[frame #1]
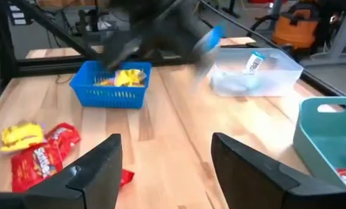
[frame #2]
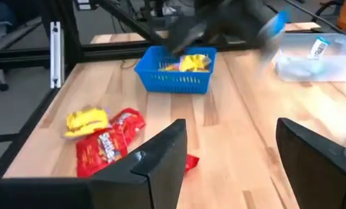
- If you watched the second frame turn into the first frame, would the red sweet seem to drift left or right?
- left
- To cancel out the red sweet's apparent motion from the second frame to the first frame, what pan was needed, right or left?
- left
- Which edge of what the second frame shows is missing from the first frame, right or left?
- left
